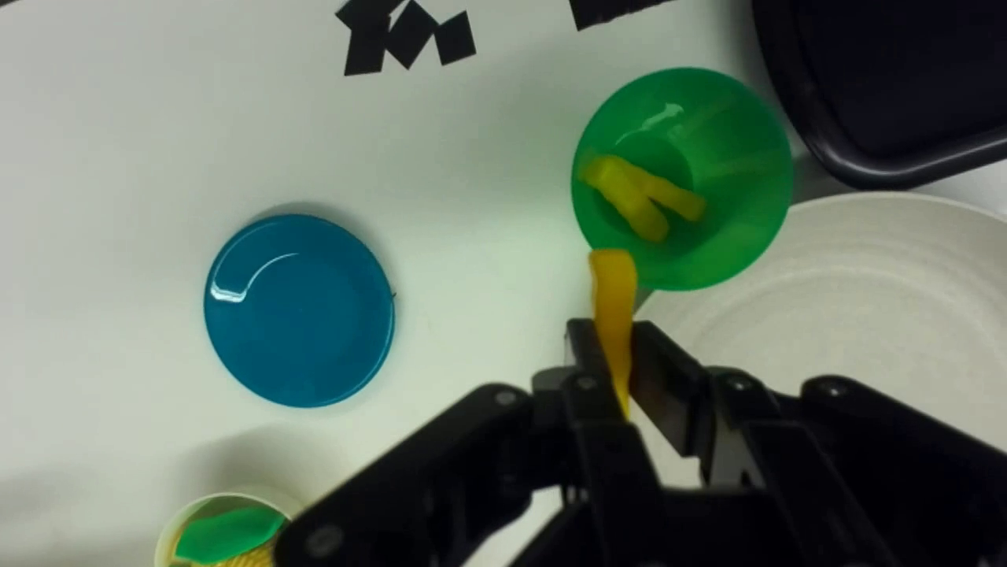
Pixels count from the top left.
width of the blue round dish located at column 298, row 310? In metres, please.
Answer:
roughly 0.099 metres
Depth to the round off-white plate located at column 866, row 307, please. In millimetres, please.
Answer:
It's roughly 280 millimetres from the lens.
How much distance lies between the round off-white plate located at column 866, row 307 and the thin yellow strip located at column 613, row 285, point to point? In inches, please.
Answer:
Best guess: 7.2 inches.
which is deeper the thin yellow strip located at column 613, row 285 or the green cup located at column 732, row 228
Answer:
I'd go with the green cup.
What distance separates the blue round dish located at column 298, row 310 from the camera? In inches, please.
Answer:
11.6 inches, roughly.
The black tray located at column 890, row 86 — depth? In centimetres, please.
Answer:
It's roughly 26.5 centimetres from the lens.
